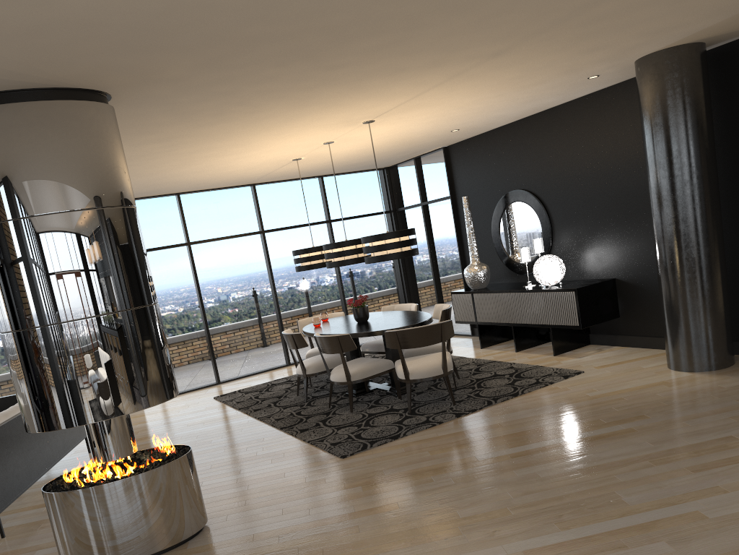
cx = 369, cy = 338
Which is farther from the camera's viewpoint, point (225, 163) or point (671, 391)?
point (225, 163)

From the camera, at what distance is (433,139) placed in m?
8.08

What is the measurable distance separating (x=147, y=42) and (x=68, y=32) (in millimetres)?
382

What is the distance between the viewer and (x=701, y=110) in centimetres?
526

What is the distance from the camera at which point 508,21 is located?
147 inches

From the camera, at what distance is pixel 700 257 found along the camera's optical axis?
214 inches

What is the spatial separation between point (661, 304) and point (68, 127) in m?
4.97

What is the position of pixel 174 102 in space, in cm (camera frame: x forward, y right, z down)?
(417, -128, -155)

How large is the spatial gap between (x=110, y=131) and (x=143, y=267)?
79 cm

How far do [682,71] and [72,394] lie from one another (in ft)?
16.9

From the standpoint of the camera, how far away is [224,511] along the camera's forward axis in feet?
14.3

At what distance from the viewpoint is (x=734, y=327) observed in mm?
5918

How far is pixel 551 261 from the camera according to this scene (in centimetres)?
707

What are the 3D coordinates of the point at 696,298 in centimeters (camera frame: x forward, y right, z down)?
(550, 282, -34)

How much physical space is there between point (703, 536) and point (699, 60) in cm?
405

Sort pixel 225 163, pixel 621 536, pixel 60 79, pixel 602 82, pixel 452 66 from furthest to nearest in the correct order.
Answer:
pixel 225 163, pixel 602 82, pixel 452 66, pixel 60 79, pixel 621 536

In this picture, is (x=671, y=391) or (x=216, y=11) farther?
(x=671, y=391)

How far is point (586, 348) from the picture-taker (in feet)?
23.9

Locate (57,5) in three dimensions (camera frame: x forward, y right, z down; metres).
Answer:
(2.49, -1.22, -1.30)

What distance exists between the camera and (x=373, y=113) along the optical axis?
5.73 metres

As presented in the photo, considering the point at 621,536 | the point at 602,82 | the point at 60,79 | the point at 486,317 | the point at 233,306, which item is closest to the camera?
the point at 621,536

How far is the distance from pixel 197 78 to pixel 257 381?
220 inches

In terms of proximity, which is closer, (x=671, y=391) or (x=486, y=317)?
(x=671, y=391)
